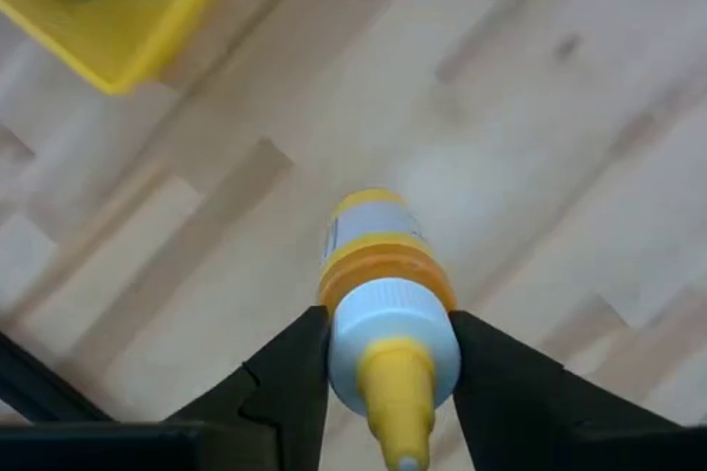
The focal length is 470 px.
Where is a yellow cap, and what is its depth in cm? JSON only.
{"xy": [397, 365], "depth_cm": 8.6}
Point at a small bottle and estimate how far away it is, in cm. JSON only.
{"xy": [385, 287], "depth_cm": 9.9}
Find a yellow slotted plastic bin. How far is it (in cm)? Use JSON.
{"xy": [117, 32], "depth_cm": 25.4}
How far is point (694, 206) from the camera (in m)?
0.297
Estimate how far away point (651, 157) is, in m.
0.290
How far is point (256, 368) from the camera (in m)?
0.075
